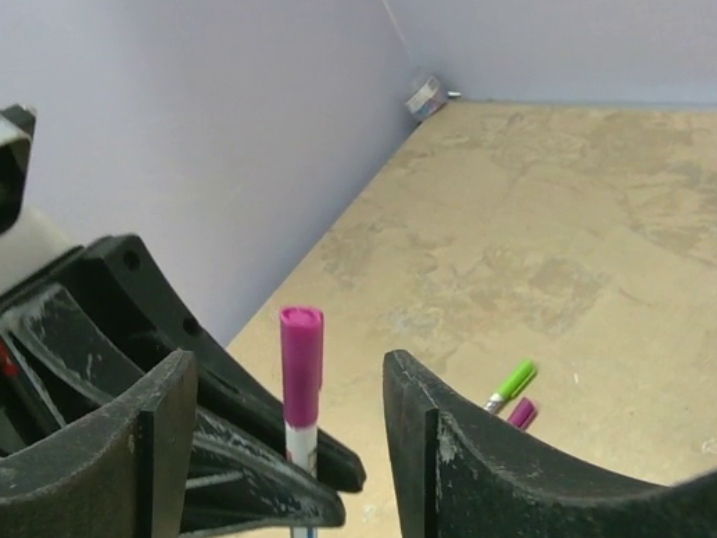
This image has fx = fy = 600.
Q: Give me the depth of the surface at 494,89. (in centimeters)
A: around 85.6 cm
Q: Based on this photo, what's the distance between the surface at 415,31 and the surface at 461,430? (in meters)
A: around 0.868 m
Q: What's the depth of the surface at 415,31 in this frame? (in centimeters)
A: around 87.9 cm
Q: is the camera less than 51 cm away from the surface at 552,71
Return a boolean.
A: false
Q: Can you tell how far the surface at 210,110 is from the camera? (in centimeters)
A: around 74.4 cm
